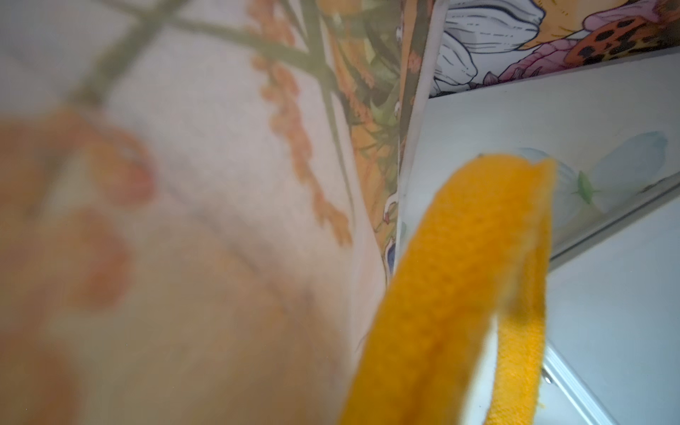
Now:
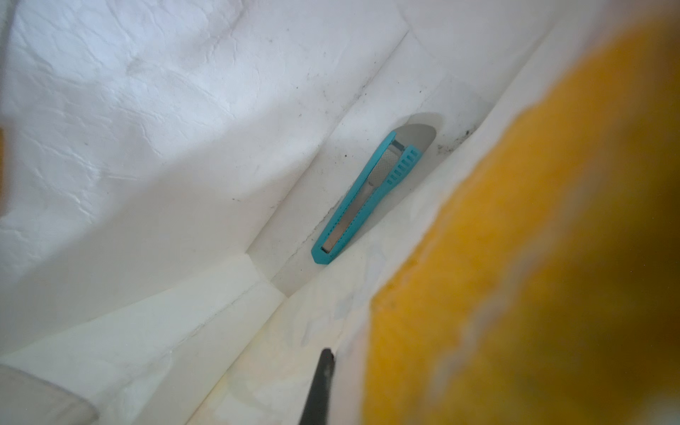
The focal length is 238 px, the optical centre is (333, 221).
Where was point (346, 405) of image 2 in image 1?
moved
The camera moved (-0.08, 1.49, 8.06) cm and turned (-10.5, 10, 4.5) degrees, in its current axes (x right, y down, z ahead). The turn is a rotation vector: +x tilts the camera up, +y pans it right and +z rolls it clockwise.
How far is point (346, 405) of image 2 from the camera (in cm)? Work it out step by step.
In image 1: it moved, so can't triangulate
Depth by eye ≈ 6.6 cm
